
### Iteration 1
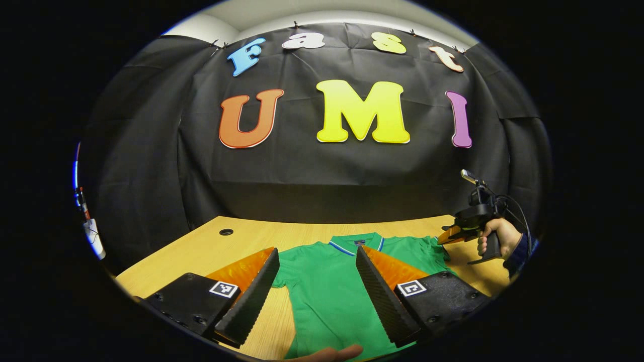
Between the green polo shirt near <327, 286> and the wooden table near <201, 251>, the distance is 351 millimetres.

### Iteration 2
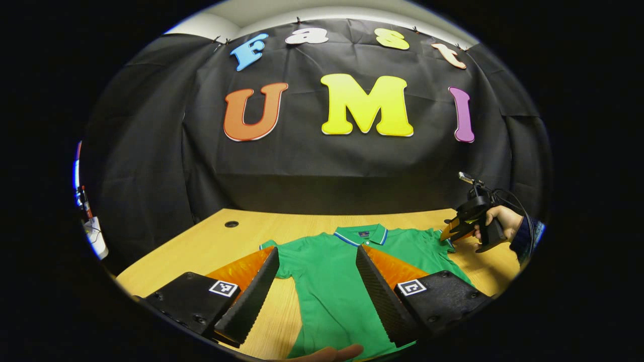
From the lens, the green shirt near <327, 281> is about 246 millimetres away.
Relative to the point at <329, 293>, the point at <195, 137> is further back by 307 millimetres.
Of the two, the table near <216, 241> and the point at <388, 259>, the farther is the table near <216, 241>.
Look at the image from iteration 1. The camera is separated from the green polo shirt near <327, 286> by 247 millimetres.
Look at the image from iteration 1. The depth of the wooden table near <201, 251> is 318 millimetres.

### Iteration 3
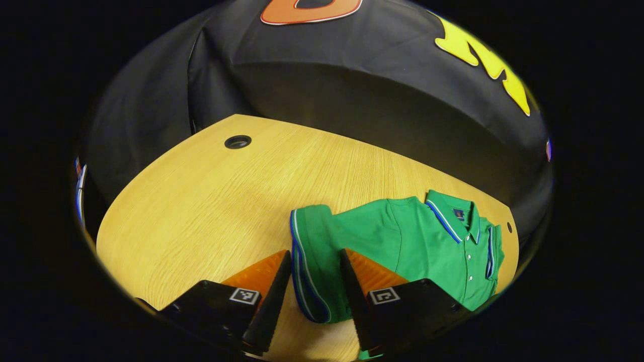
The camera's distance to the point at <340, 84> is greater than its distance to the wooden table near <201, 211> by 103 millimetres.

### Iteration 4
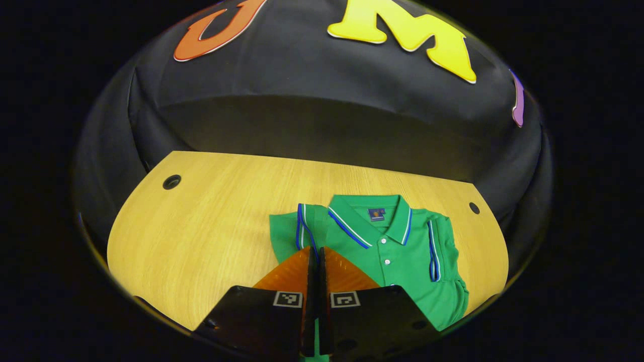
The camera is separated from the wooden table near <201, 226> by 200 millimetres.
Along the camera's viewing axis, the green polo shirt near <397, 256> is 197 millimetres out.
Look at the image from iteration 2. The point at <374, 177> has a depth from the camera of 536 millimetres.
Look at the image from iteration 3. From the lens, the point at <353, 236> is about 158 millimetres away.
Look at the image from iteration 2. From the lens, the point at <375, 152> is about 521 millimetres away.
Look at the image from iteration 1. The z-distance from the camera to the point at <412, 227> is 491 millimetres.
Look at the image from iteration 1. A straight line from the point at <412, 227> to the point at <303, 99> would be 670 millimetres long.
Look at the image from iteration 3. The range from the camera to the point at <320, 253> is 134 millimetres.
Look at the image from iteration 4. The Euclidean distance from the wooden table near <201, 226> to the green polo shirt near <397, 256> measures 311 millimetres.
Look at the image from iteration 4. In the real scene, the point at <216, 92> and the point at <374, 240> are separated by 431 millimetres, point to point.
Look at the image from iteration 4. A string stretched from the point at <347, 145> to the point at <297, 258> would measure 275 millimetres.
